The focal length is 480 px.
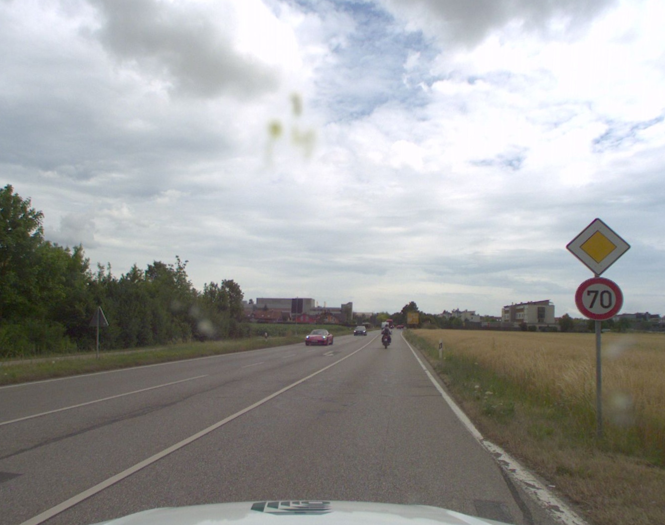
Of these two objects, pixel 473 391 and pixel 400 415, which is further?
pixel 473 391

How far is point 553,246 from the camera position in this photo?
7321mm

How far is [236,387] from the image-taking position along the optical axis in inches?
451

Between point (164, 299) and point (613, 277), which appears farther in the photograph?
point (164, 299)

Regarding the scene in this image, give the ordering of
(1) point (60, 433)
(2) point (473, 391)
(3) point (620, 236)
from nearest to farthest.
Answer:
(1) point (60, 433) → (3) point (620, 236) → (2) point (473, 391)

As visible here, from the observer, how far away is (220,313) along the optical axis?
47.1 metres

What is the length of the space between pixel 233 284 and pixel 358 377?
4351 centimetres

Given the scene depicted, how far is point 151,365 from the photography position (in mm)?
17121

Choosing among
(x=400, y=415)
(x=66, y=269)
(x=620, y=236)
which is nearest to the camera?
(x=620, y=236)

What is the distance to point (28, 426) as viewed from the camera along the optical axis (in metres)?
6.59

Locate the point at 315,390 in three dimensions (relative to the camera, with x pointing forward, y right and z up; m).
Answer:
(11.19, -0.43, -2.99)

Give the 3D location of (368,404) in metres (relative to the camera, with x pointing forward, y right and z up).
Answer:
(9.17, 0.65, -2.72)

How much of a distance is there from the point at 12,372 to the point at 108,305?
675 inches

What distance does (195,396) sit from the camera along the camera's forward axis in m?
9.75

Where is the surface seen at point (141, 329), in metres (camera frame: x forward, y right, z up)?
(31.05, -12.92, -4.43)

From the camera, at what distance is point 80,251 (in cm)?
2881

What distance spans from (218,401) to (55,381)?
18.2 ft

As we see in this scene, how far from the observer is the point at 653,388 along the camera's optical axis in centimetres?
831

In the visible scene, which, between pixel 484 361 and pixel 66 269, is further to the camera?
pixel 66 269

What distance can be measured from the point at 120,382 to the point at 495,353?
12495mm

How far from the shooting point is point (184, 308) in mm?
40585

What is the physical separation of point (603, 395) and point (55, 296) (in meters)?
25.1

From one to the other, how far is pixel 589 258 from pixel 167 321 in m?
33.5
